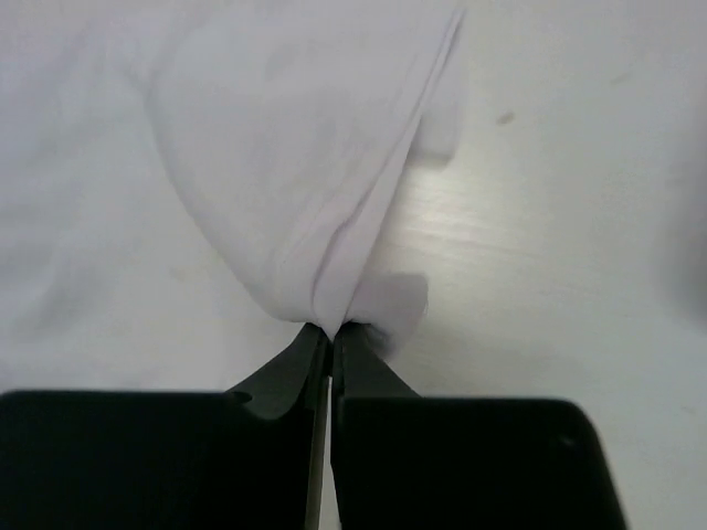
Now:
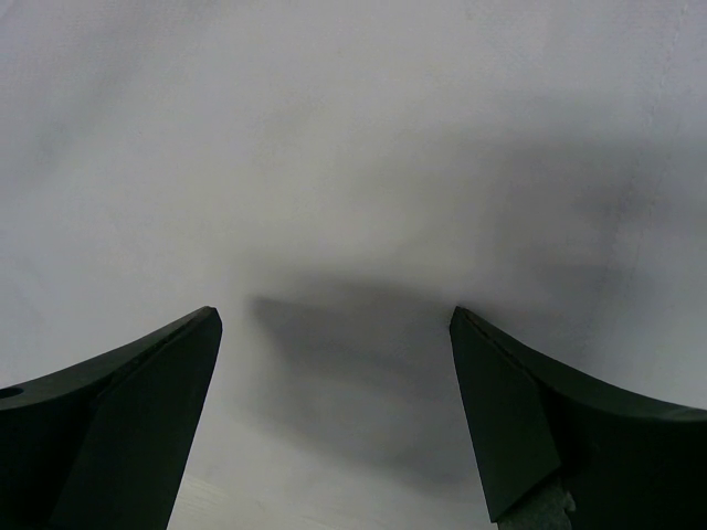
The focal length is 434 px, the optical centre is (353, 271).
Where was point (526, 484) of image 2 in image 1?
on the gripper
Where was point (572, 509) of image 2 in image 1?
on the gripper
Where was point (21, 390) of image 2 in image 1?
on the gripper
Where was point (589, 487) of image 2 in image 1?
on the gripper
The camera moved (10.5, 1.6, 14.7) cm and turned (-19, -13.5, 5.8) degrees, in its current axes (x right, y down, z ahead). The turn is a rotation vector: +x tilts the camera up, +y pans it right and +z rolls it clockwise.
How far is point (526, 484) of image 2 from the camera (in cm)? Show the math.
Same point in image 1: it moves with the camera, so can't triangulate
Depth ≈ 8.8 cm
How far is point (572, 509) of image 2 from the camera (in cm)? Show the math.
Same point in image 1: it moves with the camera, so can't triangulate
Depth ≈ 7.2 cm
